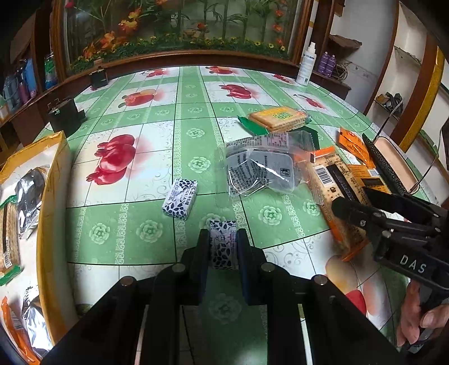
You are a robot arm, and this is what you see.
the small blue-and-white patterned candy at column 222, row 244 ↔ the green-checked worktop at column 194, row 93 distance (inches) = 12
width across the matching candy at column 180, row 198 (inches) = 1
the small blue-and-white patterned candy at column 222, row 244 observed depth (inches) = 4
